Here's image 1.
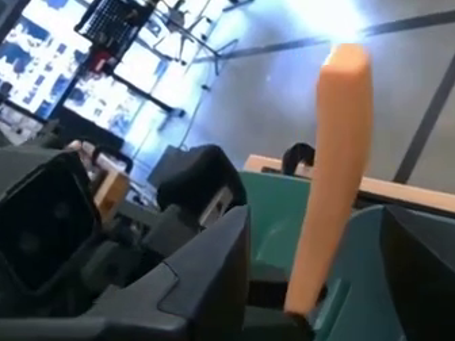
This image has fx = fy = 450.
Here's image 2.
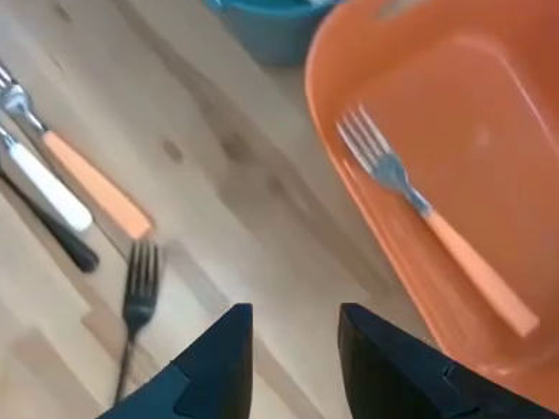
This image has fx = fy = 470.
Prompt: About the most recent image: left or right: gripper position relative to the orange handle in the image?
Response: right

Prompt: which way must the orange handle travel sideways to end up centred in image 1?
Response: left

